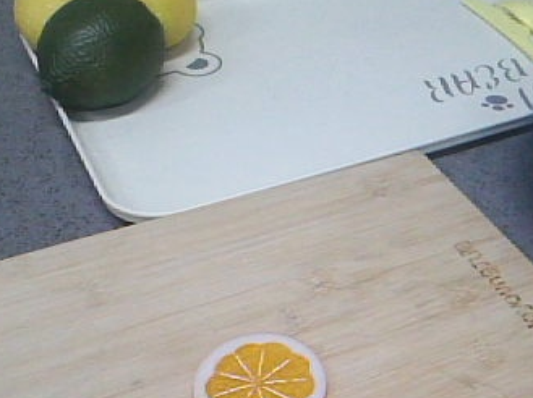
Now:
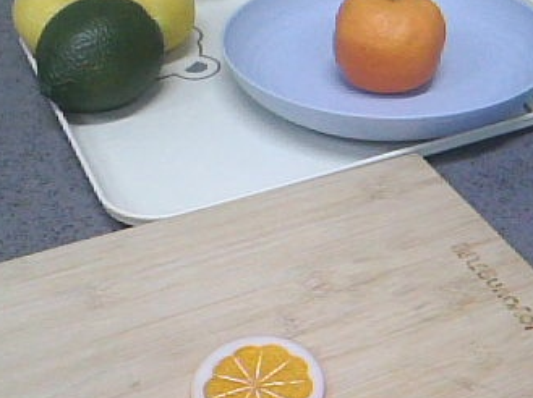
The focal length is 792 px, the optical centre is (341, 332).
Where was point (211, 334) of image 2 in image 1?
[212, 331]
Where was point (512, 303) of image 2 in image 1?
[515, 301]
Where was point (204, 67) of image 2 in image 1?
[206, 63]
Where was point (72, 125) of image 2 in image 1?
[72, 122]
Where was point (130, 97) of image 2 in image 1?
[131, 94]
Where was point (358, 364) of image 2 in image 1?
[360, 362]
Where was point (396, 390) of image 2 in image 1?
[398, 388]
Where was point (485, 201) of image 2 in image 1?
[487, 199]
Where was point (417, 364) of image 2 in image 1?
[419, 362]
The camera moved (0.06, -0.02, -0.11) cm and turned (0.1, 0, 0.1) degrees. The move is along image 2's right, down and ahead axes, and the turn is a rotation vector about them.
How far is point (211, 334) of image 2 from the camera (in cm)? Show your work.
In image 1: (212, 331)
Lens distortion: small
With the camera's turn undone = (212, 331) rotated by (-0.1, 0, -0.1) degrees = (212, 333)
Disparity in x = 212 − 211 = 1 px, too small to triangulate
Depth ≈ 36.8 cm
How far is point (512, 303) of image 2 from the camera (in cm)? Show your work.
In image 1: (515, 301)
Lens distortion: small
With the camera's turn undone = (515, 301) rotated by (-0.1, 0, -0.1) degrees = (515, 302)
Disparity in x = 515 − 512 = 3 px, too small to triangulate
Depth ≈ 38.5 cm
